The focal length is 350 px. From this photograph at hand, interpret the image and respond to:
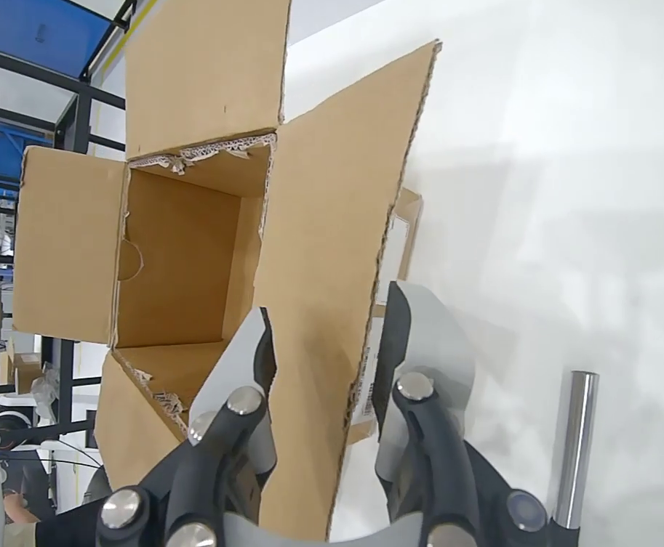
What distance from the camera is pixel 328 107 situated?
0.16 meters

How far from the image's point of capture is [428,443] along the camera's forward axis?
7.1 centimetres

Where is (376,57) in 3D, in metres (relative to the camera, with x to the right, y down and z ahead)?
(0.045, -0.222, 0.364)

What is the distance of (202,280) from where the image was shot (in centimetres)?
48.8

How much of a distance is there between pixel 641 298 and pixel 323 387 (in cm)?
20.3

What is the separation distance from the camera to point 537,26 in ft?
0.83

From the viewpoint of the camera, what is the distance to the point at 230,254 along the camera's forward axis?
508 millimetres

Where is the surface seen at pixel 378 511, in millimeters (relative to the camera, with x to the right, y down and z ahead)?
(44, 232, 326)

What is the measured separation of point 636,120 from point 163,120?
14.57 inches

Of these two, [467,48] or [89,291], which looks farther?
[89,291]

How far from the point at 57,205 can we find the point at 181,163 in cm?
19.1

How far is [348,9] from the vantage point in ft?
4.08

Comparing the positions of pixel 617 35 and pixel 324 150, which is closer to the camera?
pixel 324 150

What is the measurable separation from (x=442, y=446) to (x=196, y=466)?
51 mm

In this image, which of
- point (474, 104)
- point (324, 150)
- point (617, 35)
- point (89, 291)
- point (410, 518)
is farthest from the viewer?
point (89, 291)

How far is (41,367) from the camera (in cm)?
90.5

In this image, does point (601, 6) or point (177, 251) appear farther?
point (177, 251)

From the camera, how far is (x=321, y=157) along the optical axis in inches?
6.36

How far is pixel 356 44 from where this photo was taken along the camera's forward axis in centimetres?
38.6

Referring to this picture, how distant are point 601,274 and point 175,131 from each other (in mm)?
346

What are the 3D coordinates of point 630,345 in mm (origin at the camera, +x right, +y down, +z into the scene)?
(184, 45, 203)

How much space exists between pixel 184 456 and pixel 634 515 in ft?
0.89

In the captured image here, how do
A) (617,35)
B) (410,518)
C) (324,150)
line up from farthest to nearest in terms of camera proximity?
(617,35)
(324,150)
(410,518)
